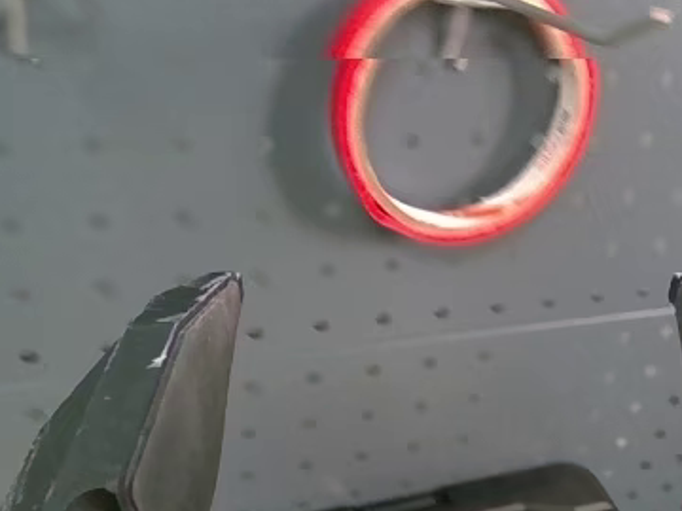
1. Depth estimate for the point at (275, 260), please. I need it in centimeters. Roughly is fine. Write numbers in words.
twenty-seven centimetres
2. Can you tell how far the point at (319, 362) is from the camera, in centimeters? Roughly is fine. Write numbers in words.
twenty-nine centimetres
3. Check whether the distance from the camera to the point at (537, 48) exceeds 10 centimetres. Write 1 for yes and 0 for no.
1
